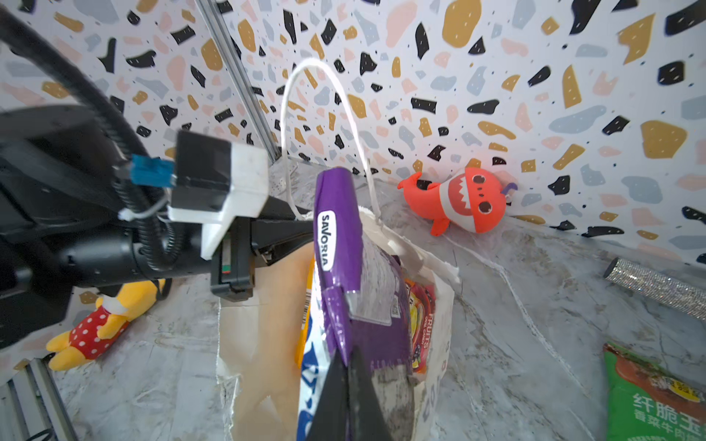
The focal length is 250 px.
Query: Say the depth of pixel 103,367.
Result: 477 mm
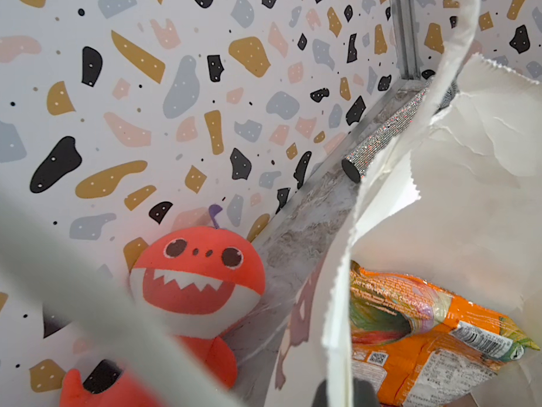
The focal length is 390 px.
Query: Say the depth of pixel 178,58.
Result: 427 mm
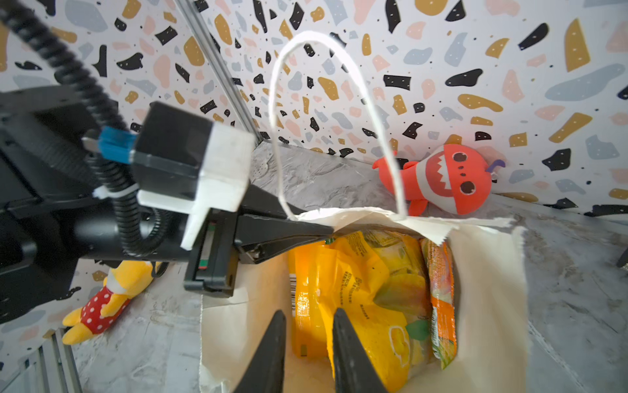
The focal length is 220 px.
Query: Say the depth of pixel 443,45.
Result: 345 mm
